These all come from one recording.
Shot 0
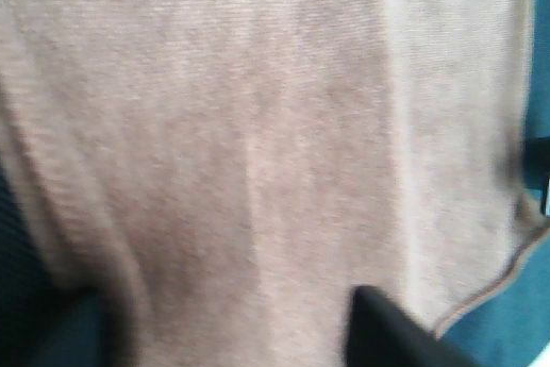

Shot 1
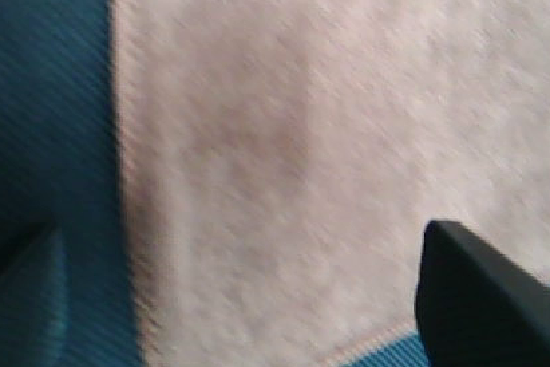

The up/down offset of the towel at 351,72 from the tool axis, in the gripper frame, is 2 centimeters up.
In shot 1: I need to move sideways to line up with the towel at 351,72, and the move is 3 centimeters right.
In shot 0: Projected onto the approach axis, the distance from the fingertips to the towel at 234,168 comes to 3 centimeters.
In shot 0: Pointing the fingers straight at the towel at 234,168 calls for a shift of 0 centimeters right and 3 centimeters up.
